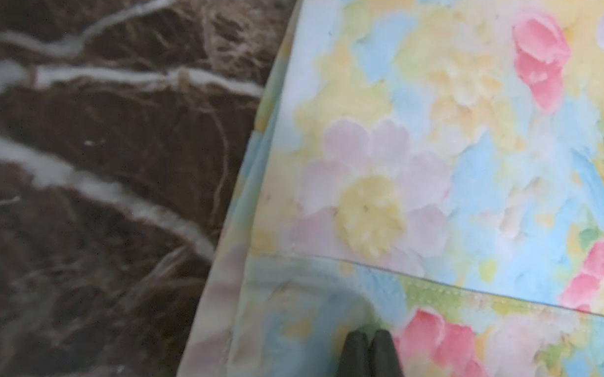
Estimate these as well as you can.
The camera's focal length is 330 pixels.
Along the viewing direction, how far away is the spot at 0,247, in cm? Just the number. 9.0
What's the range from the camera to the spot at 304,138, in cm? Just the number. 9.5
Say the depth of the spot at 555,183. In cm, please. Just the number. 10.4
